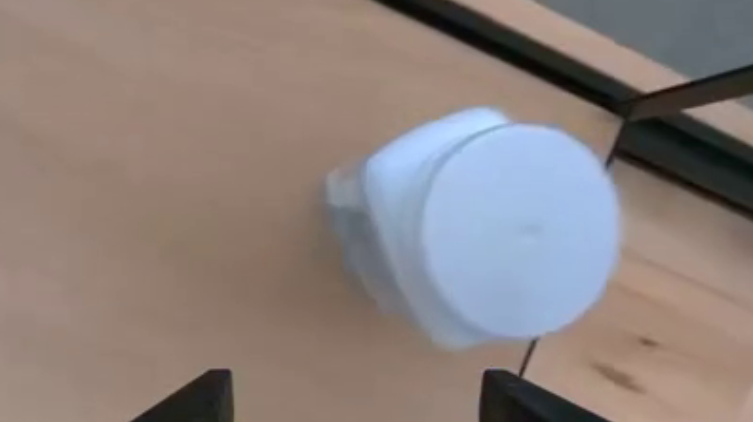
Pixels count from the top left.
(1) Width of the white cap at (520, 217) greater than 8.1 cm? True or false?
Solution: False.
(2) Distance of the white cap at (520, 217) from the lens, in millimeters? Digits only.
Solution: 110
